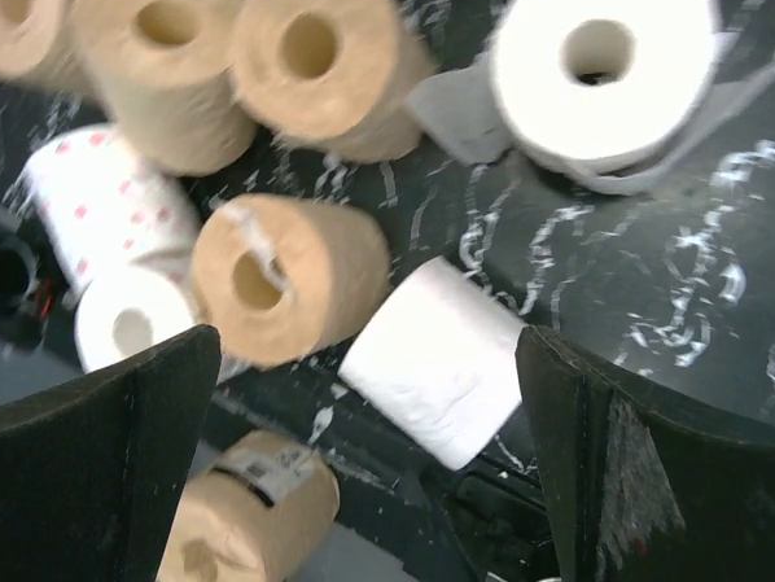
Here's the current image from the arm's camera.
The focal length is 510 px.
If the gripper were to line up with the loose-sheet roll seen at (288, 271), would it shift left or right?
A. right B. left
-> B
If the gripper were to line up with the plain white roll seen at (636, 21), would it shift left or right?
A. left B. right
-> B
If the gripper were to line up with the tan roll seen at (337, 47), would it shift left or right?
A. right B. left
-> B
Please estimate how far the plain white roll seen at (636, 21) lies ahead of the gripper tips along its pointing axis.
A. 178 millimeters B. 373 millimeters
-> A
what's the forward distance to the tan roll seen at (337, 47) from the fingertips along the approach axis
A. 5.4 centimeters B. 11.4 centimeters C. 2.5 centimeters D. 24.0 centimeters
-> D
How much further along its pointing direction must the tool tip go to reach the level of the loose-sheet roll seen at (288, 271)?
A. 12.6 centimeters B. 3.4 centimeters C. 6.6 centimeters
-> A
